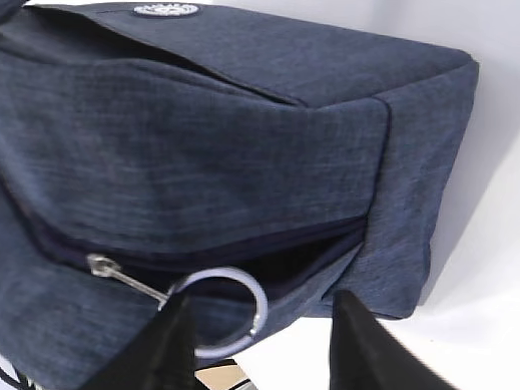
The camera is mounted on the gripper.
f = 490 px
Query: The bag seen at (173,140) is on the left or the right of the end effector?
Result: left
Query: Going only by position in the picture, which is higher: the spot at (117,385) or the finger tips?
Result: the finger tips
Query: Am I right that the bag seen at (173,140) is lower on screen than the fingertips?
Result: no
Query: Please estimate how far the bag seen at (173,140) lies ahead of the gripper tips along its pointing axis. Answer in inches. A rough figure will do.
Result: 1 in
